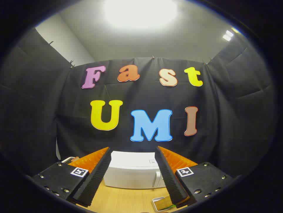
3D dist pixel (194, 112) to the white microwave at (131, 171): 73.2 cm
farthest of pixel (163, 135) and the white microwave at (131, 171): Pixel (163, 135)
pixel (143, 85) z distance from camera: 86.2 cm
distance from camera to pixel (71, 74): 92.2 cm
